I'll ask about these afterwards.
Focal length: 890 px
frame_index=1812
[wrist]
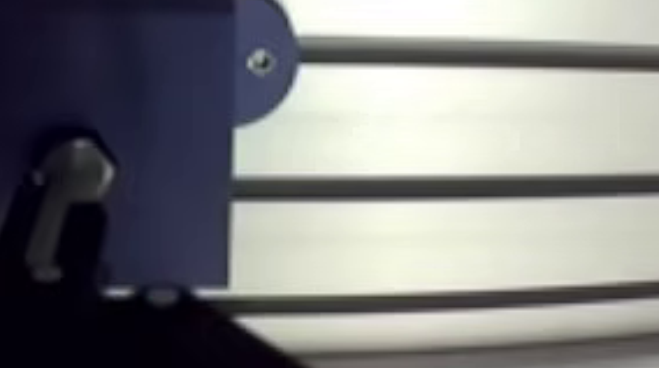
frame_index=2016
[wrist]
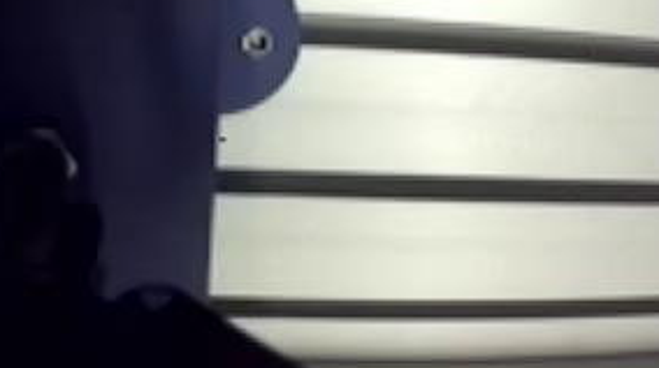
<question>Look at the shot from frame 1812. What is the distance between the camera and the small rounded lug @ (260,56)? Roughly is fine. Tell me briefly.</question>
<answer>From where the picture was taken, the small rounded lug @ (260,56) is about 262 mm away.</answer>
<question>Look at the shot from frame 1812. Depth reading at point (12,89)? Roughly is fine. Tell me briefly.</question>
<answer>The estimated depth of point (12,89) from the camera is 188 mm.</answer>
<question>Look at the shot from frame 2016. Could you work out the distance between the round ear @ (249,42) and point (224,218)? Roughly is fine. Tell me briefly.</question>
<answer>Straight-line distance, the round ear @ (249,42) to point (224,218): 63 mm.</answer>
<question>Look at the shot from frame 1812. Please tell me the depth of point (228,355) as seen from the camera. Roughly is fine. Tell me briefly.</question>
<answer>The distance between the lens and point (228,355) is 117 mm.</answer>
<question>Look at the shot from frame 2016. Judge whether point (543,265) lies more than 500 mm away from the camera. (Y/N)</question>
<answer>N</answer>
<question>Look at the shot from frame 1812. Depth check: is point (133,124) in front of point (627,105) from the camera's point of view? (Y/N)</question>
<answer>Y</answer>
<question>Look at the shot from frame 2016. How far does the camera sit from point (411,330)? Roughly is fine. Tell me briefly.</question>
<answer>Measured from the camera, point (411,330) is 305 mm away.</answer>
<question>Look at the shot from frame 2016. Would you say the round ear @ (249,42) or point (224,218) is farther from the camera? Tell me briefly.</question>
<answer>Comparing point (224,218) and the round ear @ (249,42), the more distant object is point (224,218).</answer>
